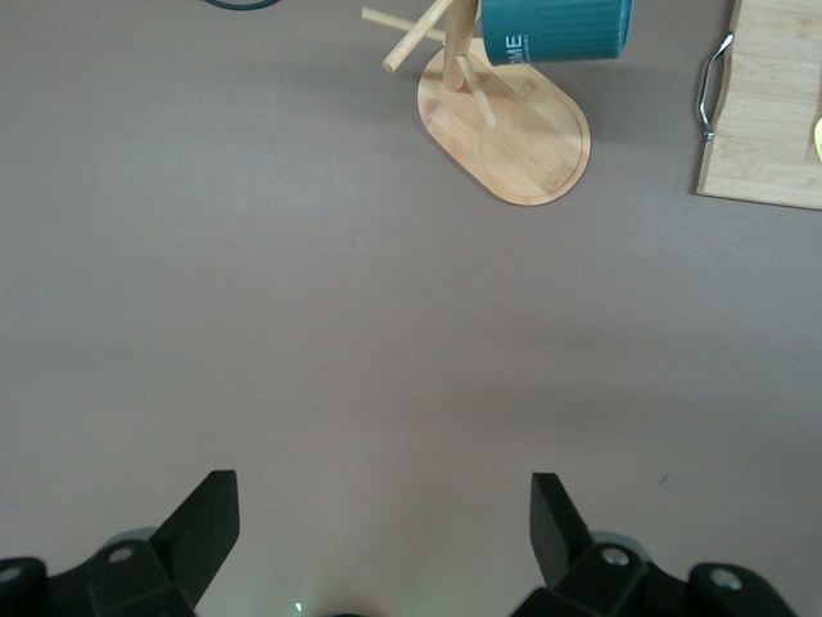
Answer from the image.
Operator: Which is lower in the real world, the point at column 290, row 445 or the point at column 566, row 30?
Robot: The point at column 290, row 445.
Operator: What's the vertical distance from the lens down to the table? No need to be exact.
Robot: 613 millimetres.
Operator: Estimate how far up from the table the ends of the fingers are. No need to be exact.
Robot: 459 millimetres.
